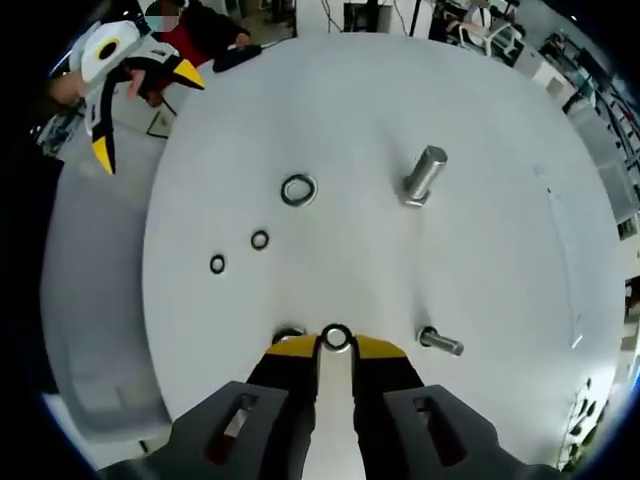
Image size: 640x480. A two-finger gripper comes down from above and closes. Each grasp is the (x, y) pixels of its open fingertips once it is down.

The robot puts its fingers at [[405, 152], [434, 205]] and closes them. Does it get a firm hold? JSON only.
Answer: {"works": true}

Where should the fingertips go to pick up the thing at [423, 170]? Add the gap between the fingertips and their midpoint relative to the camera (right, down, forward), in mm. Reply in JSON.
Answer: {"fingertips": [[391, 172], [451, 181]], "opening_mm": 53, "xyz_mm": [77, -55, 153]}

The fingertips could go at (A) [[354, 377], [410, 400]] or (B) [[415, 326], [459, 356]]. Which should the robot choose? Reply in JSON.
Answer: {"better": "B", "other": "misses"}

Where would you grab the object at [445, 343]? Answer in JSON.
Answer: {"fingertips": [[430, 355], [447, 328]]}

